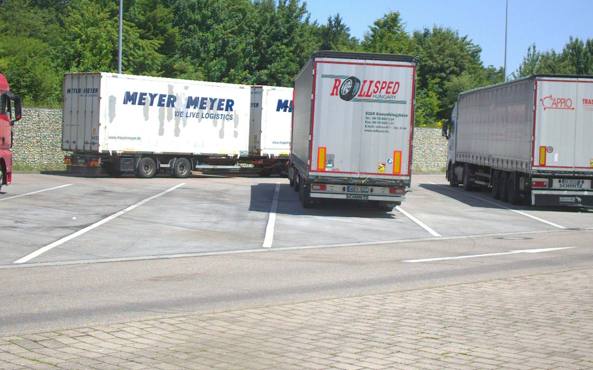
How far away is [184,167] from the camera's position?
4463 centimetres

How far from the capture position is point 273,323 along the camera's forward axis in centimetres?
922

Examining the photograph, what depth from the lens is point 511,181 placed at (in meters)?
36.6

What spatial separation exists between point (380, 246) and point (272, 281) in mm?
6218

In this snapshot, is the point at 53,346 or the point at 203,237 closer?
the point at 53,346

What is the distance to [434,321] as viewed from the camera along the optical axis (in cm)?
941

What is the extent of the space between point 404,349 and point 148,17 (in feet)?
159

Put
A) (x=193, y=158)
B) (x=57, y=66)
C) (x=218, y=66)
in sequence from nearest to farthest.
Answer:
(x=193, y=158)
(x=57, y=66)
(x=218, y=66)

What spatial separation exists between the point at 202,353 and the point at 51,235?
12.3 m

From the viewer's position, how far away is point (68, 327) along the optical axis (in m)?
9.48

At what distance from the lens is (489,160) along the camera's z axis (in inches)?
1582

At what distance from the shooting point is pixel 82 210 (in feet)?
82.9

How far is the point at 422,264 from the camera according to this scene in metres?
16.0

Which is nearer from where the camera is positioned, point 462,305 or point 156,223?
point 462,305

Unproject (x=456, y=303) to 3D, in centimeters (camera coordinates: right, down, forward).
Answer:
(158, 116, 1076)

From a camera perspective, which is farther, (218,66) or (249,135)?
(218,66)

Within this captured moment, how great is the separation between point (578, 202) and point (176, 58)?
28.0 meters

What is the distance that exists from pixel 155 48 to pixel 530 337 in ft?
151

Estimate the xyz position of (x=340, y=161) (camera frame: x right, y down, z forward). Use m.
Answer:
(1.06, -0.57, 26.68)

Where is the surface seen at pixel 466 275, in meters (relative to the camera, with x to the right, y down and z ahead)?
(2.25, 1.19, 14.46)

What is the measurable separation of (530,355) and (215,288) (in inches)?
205

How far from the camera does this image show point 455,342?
857cm

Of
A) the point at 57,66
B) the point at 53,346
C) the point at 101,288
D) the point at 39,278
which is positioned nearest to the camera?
the point at 53,346
